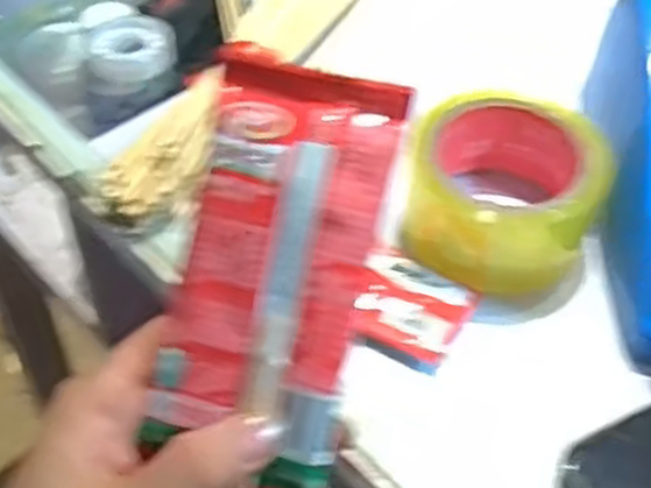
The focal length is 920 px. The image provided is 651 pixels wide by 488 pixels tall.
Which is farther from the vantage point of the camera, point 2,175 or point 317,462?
point 2,175

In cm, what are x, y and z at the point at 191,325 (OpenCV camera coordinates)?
(-4.2, 2.5, 28.7)

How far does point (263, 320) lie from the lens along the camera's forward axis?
28.3cm

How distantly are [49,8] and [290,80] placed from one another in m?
0.537

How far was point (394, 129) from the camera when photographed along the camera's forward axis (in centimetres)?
28.3

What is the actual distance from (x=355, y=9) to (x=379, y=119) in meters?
0.372

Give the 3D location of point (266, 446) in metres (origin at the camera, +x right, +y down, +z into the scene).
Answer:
(-0.018, 0.061, 0.279)

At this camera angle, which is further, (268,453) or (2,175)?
(2,175)

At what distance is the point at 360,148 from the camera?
280 millimetres

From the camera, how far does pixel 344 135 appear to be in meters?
0.281

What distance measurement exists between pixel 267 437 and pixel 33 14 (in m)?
0.573

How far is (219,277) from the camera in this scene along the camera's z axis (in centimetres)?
28.6

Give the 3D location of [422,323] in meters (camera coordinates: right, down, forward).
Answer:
(0.048, 0.039, 0.453)

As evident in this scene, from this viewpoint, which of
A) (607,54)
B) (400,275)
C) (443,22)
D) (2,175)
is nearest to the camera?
(400,275)

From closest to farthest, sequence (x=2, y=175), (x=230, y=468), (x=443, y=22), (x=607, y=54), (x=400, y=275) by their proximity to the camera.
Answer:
(x=230, y=468) → (x=400, y=275) → (x=607, y=54) → (x=443, y=22) → (x=2, y=175)

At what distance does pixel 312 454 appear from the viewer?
281 millimetres

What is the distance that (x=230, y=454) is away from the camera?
0.893 feet

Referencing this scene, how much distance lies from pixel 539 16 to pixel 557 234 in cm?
26.6

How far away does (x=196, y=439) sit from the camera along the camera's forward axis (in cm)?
27.1

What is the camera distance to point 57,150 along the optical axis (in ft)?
1.787

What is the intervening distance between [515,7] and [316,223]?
457mm

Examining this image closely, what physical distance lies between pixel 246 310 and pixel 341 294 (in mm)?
30

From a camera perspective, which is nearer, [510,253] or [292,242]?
[292,242]
